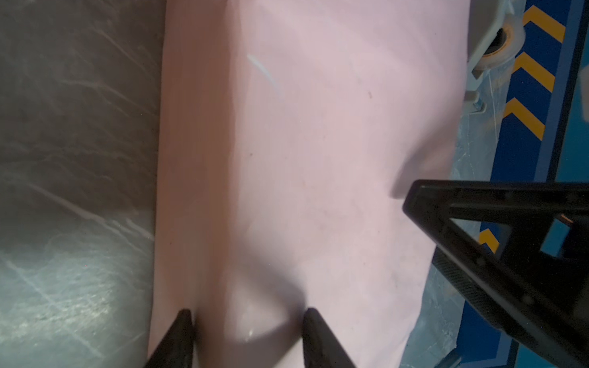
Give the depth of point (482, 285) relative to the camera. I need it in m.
0.115
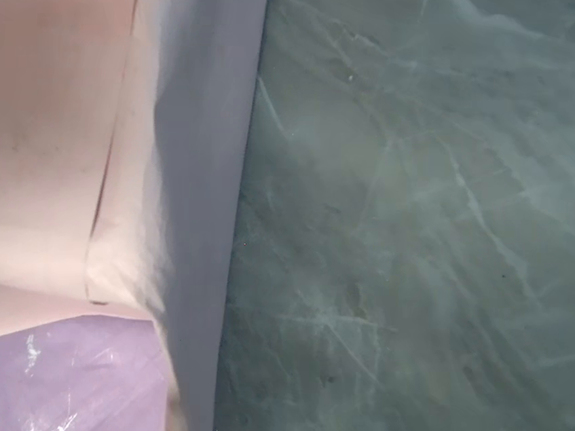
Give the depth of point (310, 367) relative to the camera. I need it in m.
0.157
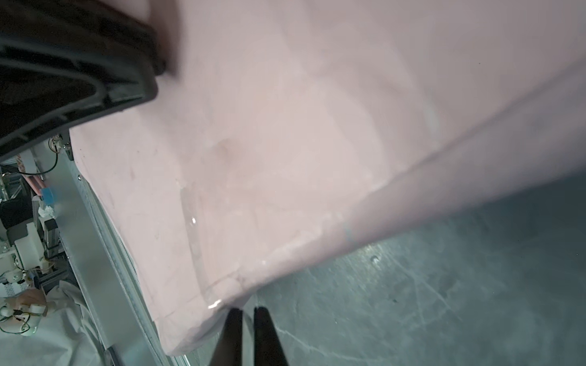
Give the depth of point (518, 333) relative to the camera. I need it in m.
0.119
